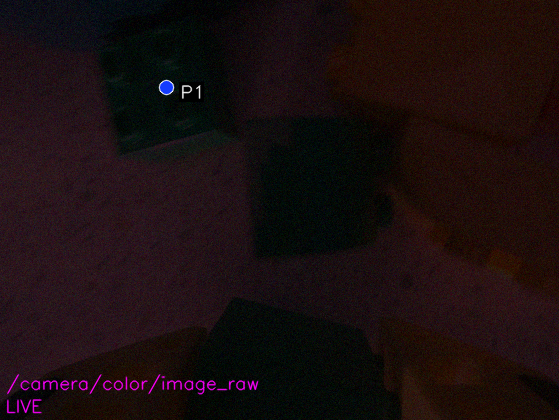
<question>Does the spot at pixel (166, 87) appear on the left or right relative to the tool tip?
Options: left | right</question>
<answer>left</answer>
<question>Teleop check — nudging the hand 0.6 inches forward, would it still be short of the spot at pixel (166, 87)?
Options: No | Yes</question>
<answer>Yes</answer>
